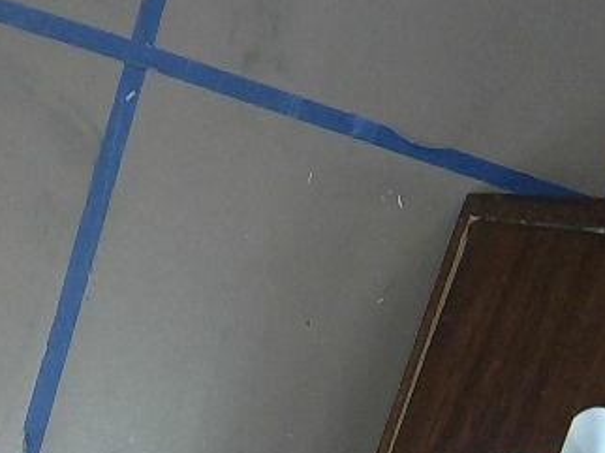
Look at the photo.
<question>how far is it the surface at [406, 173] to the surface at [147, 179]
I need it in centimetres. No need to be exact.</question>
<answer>Straight line: 12 cm.</answer>
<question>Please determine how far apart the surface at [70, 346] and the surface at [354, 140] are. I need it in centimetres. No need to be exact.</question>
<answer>16 cm or so.</answer>
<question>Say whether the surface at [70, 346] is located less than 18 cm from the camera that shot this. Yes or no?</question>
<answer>no</answer>
